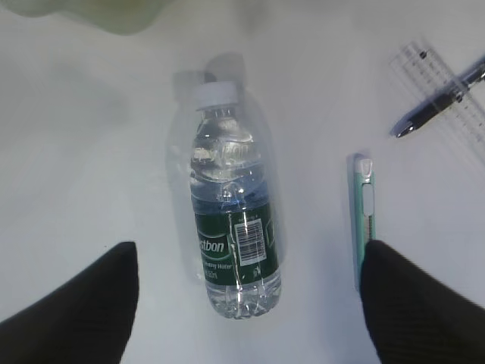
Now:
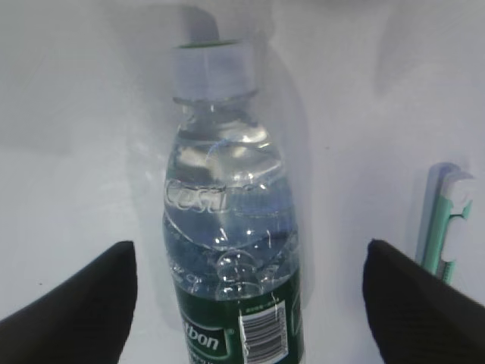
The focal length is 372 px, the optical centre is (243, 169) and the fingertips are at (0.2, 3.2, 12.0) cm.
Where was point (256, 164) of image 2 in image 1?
[240, 136]
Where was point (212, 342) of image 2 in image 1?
[220, 246]
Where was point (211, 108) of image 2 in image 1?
[215, 114]
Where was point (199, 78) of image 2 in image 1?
[209, 95]
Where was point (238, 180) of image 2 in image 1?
[230, 143]
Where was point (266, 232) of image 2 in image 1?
[247, 172]
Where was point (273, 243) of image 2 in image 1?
[253, 180]
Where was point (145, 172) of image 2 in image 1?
[176, 164]
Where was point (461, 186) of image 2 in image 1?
[365, 163]
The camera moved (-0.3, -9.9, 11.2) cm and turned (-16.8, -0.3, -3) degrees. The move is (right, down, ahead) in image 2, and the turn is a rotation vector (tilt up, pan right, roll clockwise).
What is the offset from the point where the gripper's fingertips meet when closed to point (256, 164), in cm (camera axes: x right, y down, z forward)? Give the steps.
Match in image 1: (240, 136)
Lens distortion: small
With the camera's turn undone = (240, 136) rotated by (16.8, 0.3, 3) degrees = (247, 20)
Shift in y = 20 − 164 = -144 px
Pixels from centre = 20 − 169 = -149 px
Depth = (focal length × move down − pixels from centre × move ahead) ÷ shift = (372 × (-9.9) − (-149) × 11.2) ÷ (-144) = (-3682.8 − (-1668.8)) ÷ (-144) = -2014 ÷ (-144) = 14.0 cm
Right of the camera = (x − centre x) × depth ÷ focal length = (256 − 243) × 14.0 ÷ 372 = 0.5 cm
Down from the camera = (y − centre y) × depth ÷ focal length = (164 − 169) × 14.0 ÷ 372 = -0.2 cm
From the fingertips = (right, down, depth) − fingertips = (0.5, -0.2, 14.0) − (0.2, 3.2, 12.0) = (0.3, -3.4, 2.0) cm
Between the fingers? no
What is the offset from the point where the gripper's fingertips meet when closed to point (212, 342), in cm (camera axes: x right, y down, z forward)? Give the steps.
Match in image 1: (220, 246)
Lens distortion: small
With the camera's turn undone = (220, 246) rotated by (16.8, 0.3, 3) degrees = (221, 135)
Shift in y = 135 − 342 = -207 px
Pixels from centre = 135 − 169 = -34 px
Depth = (focal length × move down − pixels from centre × move ahead) ÷ shift = (372 × (-9.9) − (-34) × 11.2) ÷ (-207) = (-3682.8 − (-380.8)) ÷ (-207) = -3302 ÷ (-207) = 16.0 cm
Right of the camera = (x − centre x) × depth ÷ focal length = (212 − 243) × 16.0 ÷ 372 = -1.3 cm
Down from the camera = (y − centre y) × depth ÷ focal length = (342 − 169) × 16.0 ÷ 372 = 7.4 cm
From the fingertips = (right, down, depth) − fingertips = (-1.3, 7.4, 16.0) − (0.2, 3.2, 12.0) = (-1.5, 4.2, 4.0) cm
Between the fingers? no
